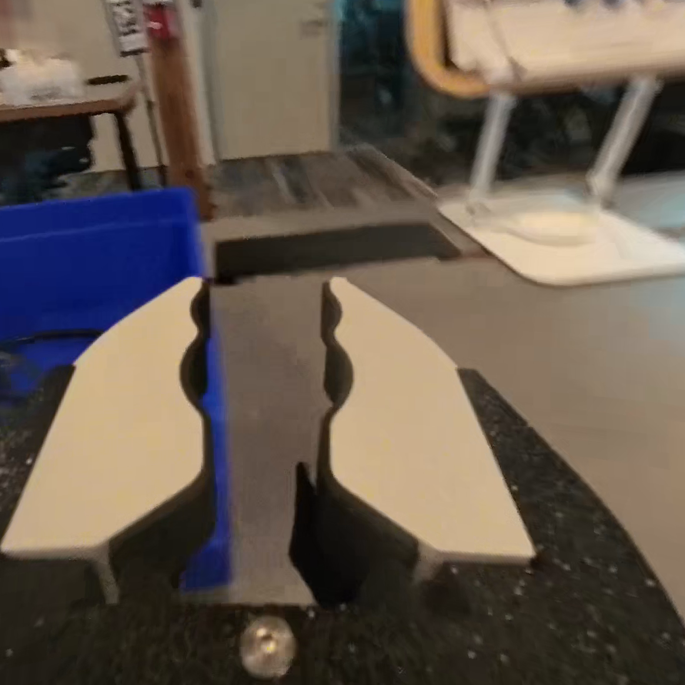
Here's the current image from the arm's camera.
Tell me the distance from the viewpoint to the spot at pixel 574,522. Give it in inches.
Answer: Close to 2.9 inches.
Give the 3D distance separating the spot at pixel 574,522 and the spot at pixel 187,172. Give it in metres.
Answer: My estimate is 2.583 metres.
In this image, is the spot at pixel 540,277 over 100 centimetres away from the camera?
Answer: no
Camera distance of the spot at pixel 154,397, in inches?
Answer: It's roughly 3.2 inches from the lens.
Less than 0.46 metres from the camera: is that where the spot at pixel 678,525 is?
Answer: yes
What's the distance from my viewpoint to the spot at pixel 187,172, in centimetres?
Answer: Roughly 232.0 centimetres from the viewpoint.
